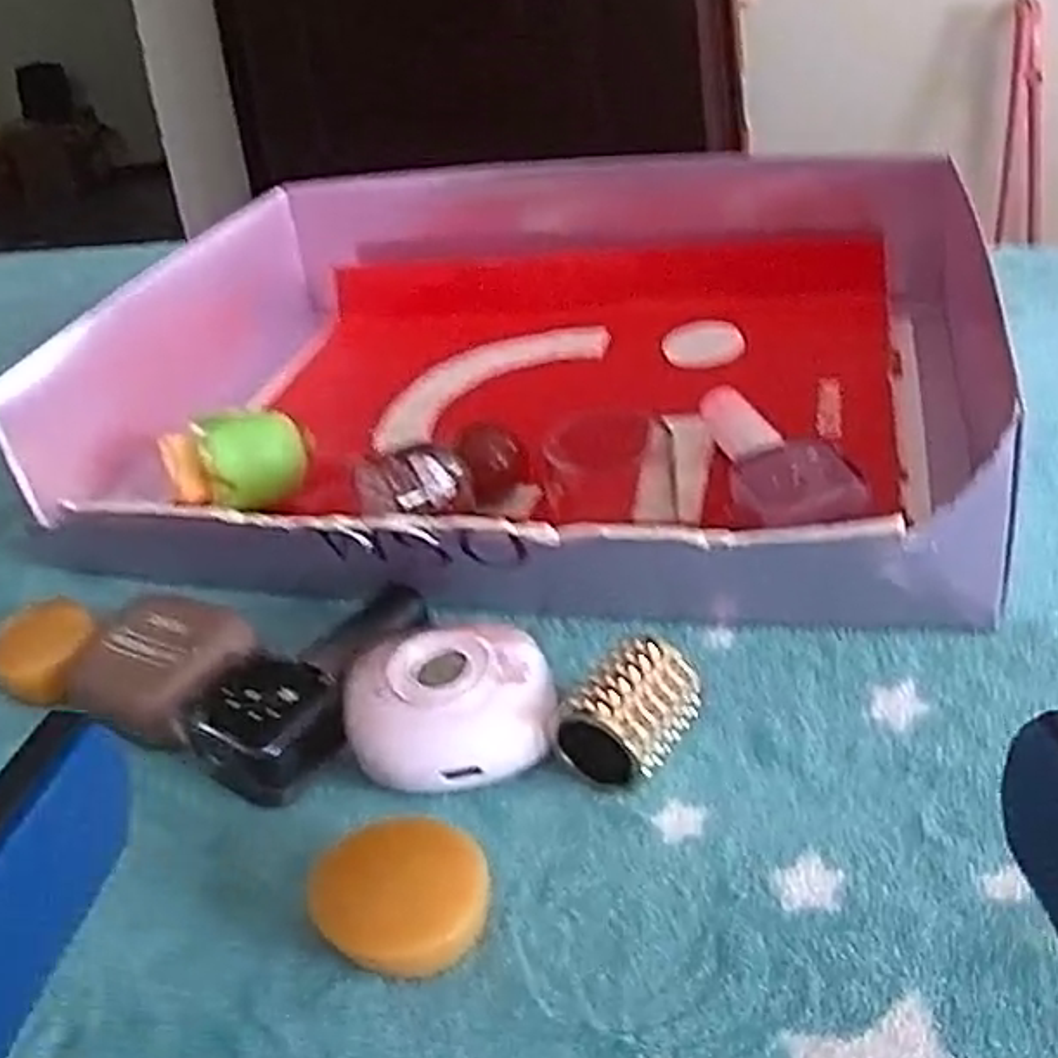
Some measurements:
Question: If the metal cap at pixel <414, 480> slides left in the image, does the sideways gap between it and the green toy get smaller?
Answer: yes

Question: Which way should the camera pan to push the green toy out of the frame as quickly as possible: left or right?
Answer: right

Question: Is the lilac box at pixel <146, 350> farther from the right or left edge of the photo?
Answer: right

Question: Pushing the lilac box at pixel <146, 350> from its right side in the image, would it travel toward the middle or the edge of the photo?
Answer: the edge

